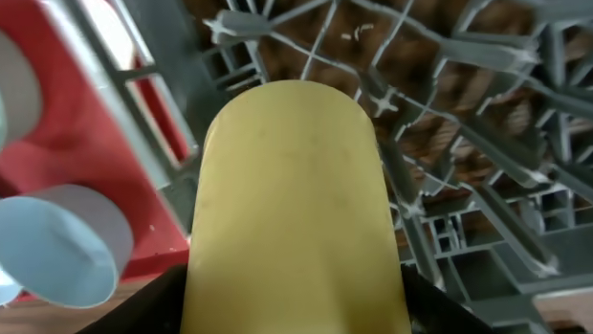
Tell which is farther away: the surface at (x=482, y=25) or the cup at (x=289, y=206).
It's the surface at (x=482, y=25).
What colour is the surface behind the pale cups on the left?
The pale cups on the left are against a red surface.
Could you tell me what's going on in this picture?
A smooth yellow, cup-shaped object is close to the camera, in front of a grey plastic lattice with a brown surface showing through the gaps. On the left there is a red area with some pale, cup-like objects in it. Dark shapes that look like parts of a gripper show at the bottom edge.
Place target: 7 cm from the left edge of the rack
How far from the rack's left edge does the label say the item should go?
The label says it should go 7 cm from the left edge of the rack.
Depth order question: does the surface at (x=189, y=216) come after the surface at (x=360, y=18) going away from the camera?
No.
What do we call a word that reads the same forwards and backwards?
A word that reads the same in both directions is called a palindrome.
